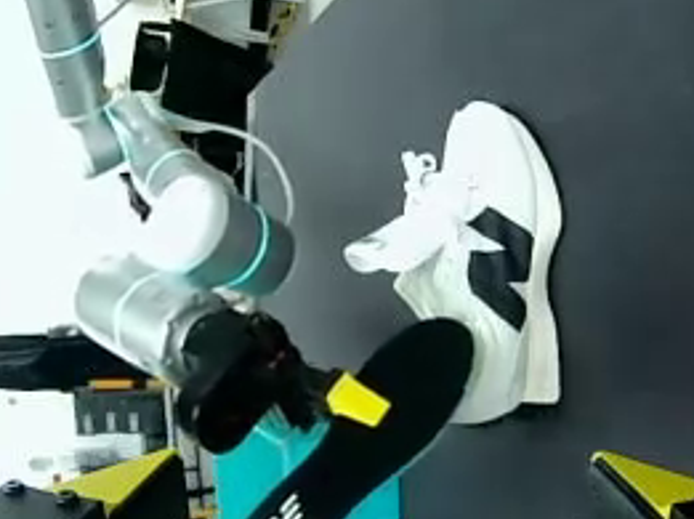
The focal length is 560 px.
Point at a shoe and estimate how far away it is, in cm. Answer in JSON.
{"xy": [487, 248], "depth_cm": 45.9}
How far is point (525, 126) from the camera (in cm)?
51.4
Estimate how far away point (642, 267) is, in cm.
40.0
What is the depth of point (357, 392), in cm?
39.5
